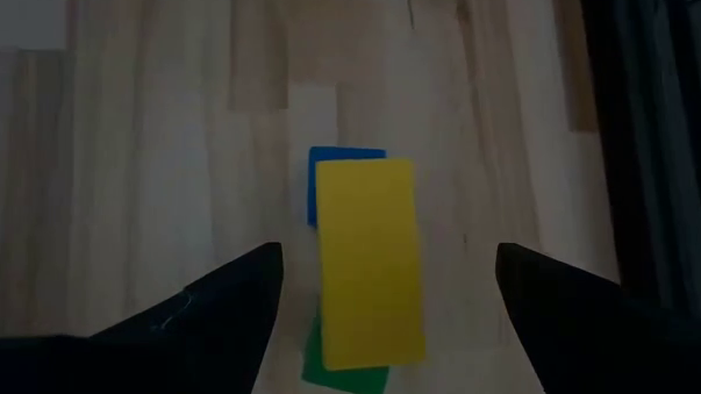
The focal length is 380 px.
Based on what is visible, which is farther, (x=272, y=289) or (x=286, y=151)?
(x=286, y=151)

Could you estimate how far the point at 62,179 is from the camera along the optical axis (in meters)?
0.166

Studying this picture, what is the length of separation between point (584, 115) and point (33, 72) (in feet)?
0.866

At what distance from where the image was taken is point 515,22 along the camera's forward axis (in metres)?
0.194

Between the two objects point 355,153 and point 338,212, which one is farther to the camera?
point 355,153

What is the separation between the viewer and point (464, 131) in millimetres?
184

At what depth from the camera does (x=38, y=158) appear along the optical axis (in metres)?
0.166

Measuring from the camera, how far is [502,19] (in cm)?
19.4

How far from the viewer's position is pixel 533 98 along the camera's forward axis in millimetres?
190

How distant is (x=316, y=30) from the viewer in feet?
0.605

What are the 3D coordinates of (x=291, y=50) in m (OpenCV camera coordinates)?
(-0.028, -0.071, 0.182)

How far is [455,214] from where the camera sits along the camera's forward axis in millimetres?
179

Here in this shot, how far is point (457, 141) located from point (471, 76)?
1.38 inches

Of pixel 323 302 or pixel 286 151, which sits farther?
pixel 286 151

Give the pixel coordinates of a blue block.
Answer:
[313,187]

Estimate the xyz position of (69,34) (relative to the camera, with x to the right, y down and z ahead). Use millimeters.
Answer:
(-129, -75, 174)

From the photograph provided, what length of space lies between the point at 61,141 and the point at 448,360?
0.651 feet

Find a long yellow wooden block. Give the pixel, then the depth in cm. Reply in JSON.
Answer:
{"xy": [369, 262], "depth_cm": 11.4}

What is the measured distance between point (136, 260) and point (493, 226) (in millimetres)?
162
